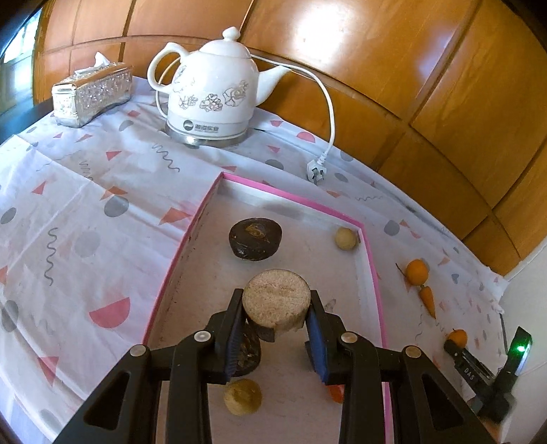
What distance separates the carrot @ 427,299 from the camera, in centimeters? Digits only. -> 25.6
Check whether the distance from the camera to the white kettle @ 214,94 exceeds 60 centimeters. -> No.
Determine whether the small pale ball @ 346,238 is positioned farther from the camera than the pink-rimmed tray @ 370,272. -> Yes.
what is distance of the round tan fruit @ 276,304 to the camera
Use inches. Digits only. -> 3.8
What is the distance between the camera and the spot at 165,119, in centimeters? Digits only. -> 34.0
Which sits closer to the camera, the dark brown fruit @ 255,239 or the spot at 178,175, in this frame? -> dark brown fruit @ 255,239
